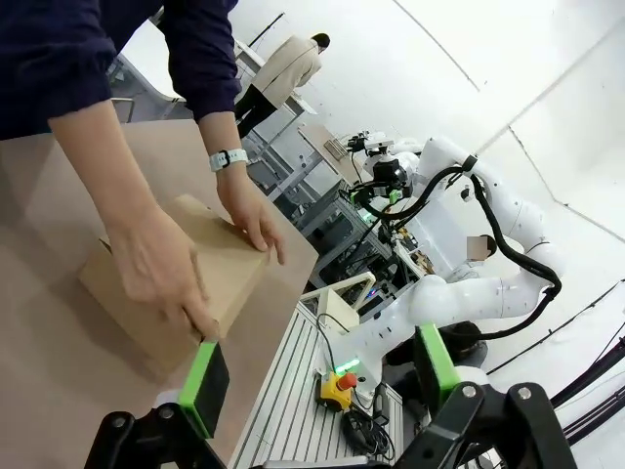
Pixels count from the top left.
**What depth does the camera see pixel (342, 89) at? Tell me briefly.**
Around 3.86 metres.

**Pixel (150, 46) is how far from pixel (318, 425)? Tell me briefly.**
Approximately 1.44 metres.

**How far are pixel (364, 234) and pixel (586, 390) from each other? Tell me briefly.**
About 1.97 metres, straight-line.

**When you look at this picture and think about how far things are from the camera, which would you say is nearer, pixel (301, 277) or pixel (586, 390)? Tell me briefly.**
It's pixel (301, 277).

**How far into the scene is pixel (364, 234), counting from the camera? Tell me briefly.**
It's about 2.49 metres away.

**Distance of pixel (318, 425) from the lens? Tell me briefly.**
The camera is 0.79 metres from pixel (318, 425).

